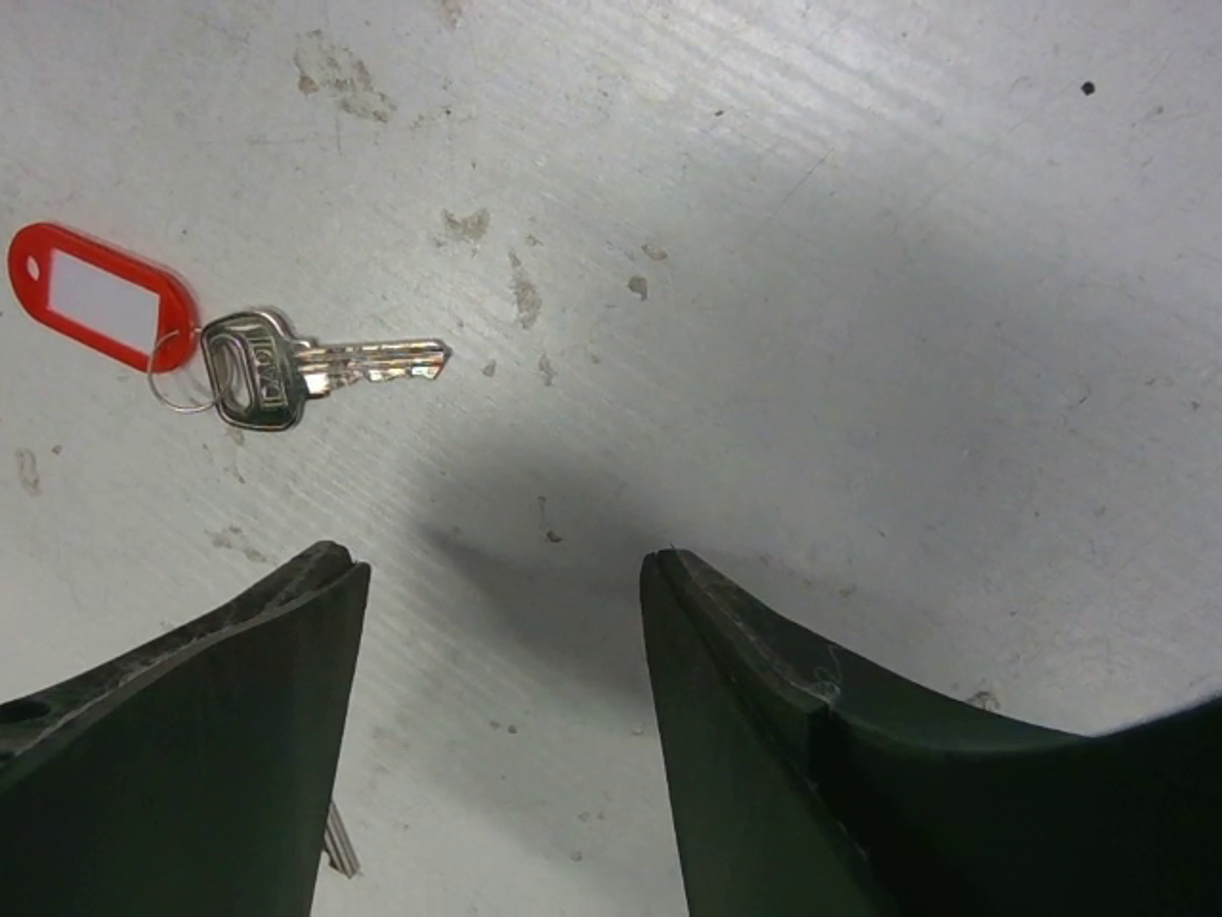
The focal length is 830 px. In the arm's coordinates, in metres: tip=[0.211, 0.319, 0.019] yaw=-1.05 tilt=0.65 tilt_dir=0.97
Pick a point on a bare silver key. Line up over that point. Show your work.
Bare silver key: pixel (270, 371)
Going straight down, the gripper lands at: (523, 529)
Error right in the picture ~ -0.054 m
Error up in the picture ~ 0.029 m
Picture right, in the arm's axes = (cos(yaw), sin(yaw)) = (cos(-1.05), sin(-1.05)) = (0.498, -0.867)
Picture up, in the arm's axes = (-sin(yaw), cos(yaw)) = (0.867, 0.498)
Move = error right * picture right + error up * picture up = -0.054 * (0.498, -0.867) + 0.029 * (0.867, 0.498) = (-0.002, 0.061) m
Target = tip + move = (0.211, 0.319) + (-0.002, 0.061) = (0.209, 0.380) m
Distance to move = sqrt((-0.002)**2 + 0.061**2) = 0.061 m
Already lined up (within 0.02 m)? 0.061 >= 0.02, so no
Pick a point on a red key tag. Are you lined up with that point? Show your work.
Red key tag: pixel (107, 297)
Going straight down, the gripper lands at: (523, 529)
Error right in the picture ~ -0.092 m
Error up in the picture ~ 0.042 m
Picture right, in the arm's axes = (cos(yaw), sin(yaw)) = (cos(-1.05), sin(-1.05)) = (0.498, -0.867)
Picture up, in the arm's axes = (-sin(yaw), cos(yaw)) = (0.867, 0.498)
Move = error right * picture right + error up * picture up = -0.092 * (0.498, -0.867) + 0.042 * (0.867, 0.498) = (-0.009, 0.101) m
Target = tip + move = (0.211, 0.319) + (-0.009, 0.101) = (0.202, 0.420) m
Distance to move = sqrt((-0.009)**2 + 0.101**2) = 0.101 m
Lined up (within 0.02 m)? 0.101 >= 0.02, so no
